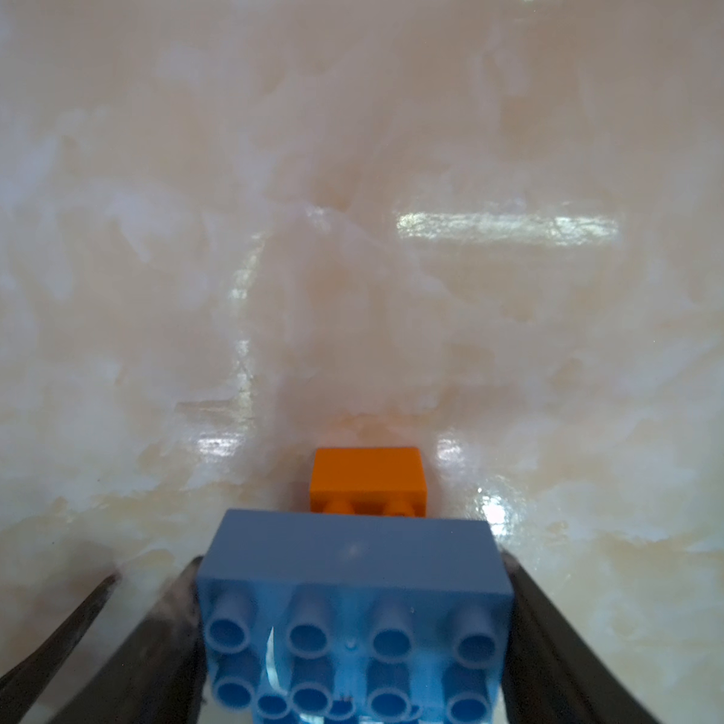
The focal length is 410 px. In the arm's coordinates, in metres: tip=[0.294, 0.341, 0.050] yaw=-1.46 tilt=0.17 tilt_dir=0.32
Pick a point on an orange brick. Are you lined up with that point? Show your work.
Orange brick: pixel (366, 481)
Spot straight below the gripper: (344, 588)
Error right in the picture ≈ 0.005 m
Error up in the picture ≈ 0.016 m
Picture right, in the arm's axes = (cos(yaw), sin(yaw)) = (cos(-1.46), sin(-1.46)) = (0.111, -0.994)
Picture up, in the arm's axes = (-sin(yaw), cos(yaw)) = (0.994, 0.111)
Move = error right × picture right + error up × picture up = 0.005 × (0.111, -0.994) + 0.016 × (0.994, 0.111) = (0.016, -0.003) m
Target = tip + move = (0.294, 0.341) + (0.016, -0.003) = (0.310, 0.338) m
Distance to move = √(0.016² + (-0.003)²) = 0.016 m
Lined up (within 0.02 m)? 0.016 < 0.02, so yes
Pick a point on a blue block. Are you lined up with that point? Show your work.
Blue block: pixel (354, 612)
Spot straight below the gripper: (344, 588)
Error right in the picture ≈ 0.002 m
Error up in the picture ≈ 0.013 m, after correcting for the viewing angle (in raw pixels, the point is below the landing spot)
Picture right, in the arm's axes = (cos(yaw), sin(yaw)) = (cos(-1.46), sin(-1.46)) = (0.111, -0.994)
Picture up, in the arm's axes = (-sin(yaw), cos(yaw)) = (0.994, 0.111)
Move = error right × picture right + error up × picture up = 0.002 × (0.111, -0.994) + 0.013 × (0.994, 0.111) = (0.013, -0.001) m
Target = tip + move = (0.294, 0.341) + (0.013, -0.001) = (0.307, 0.340) m
Distance to move = √(0.013² + (-0.001)²) = 0.013 m
Lined up (within 0.02 m)? 0.013 < 0.02, so yes
